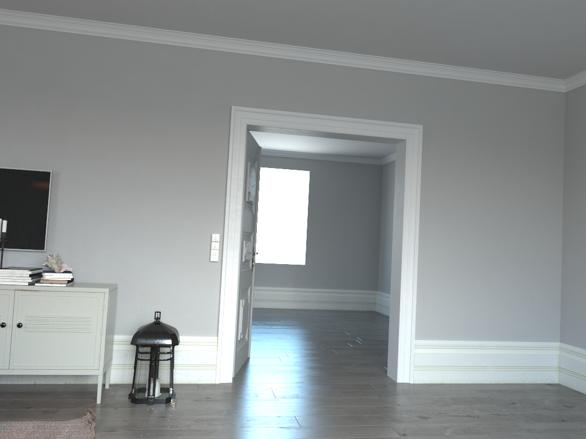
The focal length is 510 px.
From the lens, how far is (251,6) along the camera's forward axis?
3.50 metres

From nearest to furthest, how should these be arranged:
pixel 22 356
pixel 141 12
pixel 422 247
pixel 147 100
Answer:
pixel 22 356, pixel 141 12, pixel 147 100, pixel 422 247

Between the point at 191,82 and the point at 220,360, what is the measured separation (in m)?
2.22

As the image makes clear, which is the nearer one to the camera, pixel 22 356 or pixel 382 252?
pixel 22 356

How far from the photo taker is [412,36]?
3.86 meters

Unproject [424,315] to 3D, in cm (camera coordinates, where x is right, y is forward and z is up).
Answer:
(113, 435, -85)

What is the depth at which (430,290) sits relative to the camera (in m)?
4.37

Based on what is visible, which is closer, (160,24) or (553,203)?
(160,24)

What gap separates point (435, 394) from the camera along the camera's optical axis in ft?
13.0

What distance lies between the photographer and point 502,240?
4.52 metres

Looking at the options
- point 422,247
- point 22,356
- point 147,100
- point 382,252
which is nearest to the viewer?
point 22,356

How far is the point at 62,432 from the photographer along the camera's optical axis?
110 inches

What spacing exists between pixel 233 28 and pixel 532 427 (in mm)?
3511

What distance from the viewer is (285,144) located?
827 centimetres

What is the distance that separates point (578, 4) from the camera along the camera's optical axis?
3.25 m

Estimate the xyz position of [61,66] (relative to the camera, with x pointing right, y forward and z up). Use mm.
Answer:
(-1772, 3886, 1147)

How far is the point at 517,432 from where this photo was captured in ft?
10.5

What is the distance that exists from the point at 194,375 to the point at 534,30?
3596 millimetres

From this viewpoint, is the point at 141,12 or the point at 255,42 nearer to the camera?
the point at 141,12

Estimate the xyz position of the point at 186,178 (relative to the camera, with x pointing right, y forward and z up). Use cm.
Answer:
(-84, 402, 30)

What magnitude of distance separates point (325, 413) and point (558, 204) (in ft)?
9.56

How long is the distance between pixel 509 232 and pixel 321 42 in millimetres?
2344

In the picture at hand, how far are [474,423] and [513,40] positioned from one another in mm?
2779
